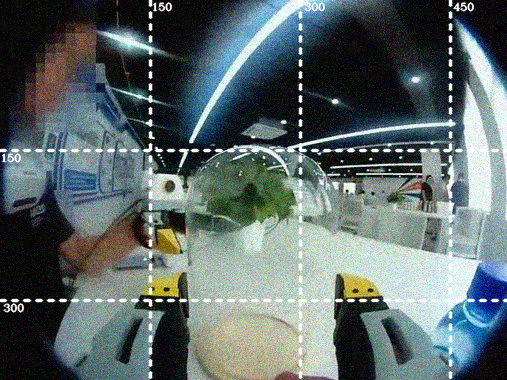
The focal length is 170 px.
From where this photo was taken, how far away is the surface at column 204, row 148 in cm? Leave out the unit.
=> 523
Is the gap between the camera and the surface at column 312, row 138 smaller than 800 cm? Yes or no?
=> yes
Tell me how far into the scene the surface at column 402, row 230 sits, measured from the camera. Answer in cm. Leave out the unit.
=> 65
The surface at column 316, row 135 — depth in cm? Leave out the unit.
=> 405
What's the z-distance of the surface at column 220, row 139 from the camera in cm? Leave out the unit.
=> 483
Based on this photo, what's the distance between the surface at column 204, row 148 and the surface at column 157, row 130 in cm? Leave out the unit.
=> 175
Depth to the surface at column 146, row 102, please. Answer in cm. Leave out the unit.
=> 268
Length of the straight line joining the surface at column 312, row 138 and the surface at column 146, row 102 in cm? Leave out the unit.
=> 428
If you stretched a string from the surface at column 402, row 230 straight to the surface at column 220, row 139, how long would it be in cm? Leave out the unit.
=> 499
